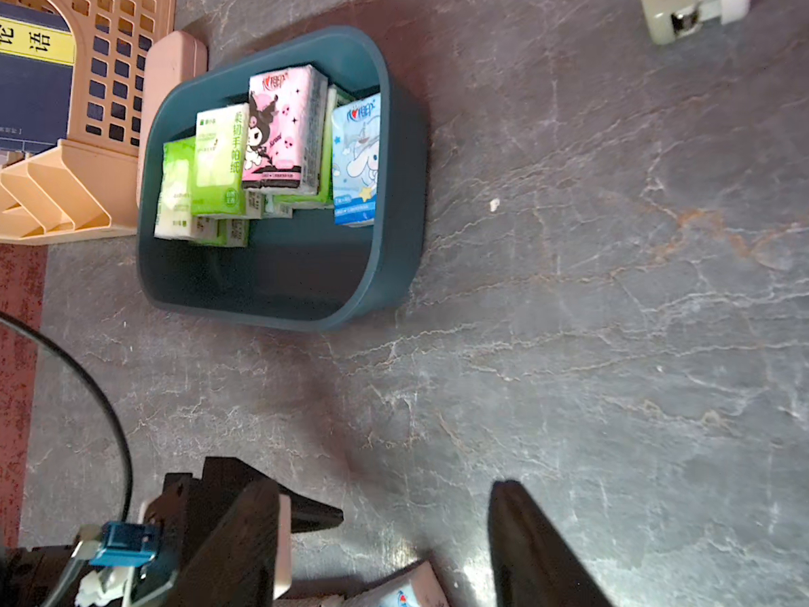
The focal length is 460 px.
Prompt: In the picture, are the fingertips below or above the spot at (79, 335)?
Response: Below.

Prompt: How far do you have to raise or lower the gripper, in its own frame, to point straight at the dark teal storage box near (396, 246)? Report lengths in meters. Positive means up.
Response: -0.022

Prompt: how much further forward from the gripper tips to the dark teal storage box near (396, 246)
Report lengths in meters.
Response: 0.160

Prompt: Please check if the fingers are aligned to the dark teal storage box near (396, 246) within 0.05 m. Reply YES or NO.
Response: YES.

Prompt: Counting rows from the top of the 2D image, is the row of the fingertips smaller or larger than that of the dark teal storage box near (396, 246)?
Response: Larger.

